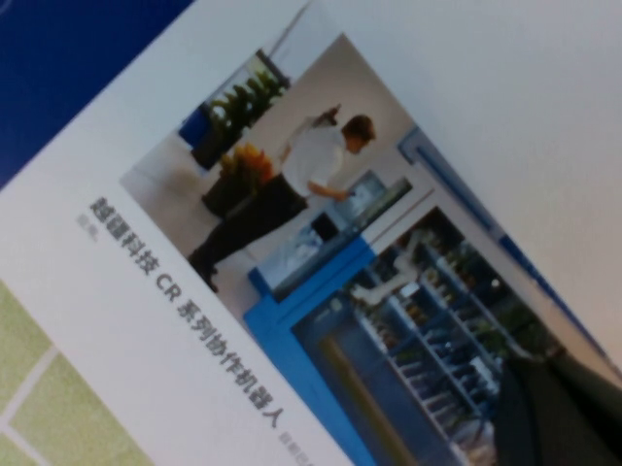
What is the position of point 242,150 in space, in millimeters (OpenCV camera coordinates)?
(-14, -20, 126)

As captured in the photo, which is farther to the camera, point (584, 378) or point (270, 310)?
point (270, 310)

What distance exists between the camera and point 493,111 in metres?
0.119

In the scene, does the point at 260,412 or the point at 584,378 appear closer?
the point at 584,378

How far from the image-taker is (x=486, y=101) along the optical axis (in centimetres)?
11.9

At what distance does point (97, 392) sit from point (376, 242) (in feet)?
0.241

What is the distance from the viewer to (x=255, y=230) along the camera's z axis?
128mm

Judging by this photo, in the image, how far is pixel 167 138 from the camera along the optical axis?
12.9cm

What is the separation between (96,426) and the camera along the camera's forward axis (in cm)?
14.0

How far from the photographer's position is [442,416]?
0.125 metres

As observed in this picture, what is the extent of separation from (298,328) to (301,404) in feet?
0.055

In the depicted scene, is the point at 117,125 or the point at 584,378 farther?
the point at 117,125

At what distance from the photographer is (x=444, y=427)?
0.410 feet

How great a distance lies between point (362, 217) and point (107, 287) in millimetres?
60

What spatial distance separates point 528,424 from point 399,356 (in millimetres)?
34

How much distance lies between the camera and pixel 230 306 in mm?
130

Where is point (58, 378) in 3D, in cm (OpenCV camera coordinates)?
(-5.9, 3.1, 14.0)

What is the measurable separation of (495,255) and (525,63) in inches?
1.52

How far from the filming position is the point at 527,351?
0.396 ft

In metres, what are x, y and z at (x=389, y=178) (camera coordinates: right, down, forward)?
(0.017, -0.014, 0.122)
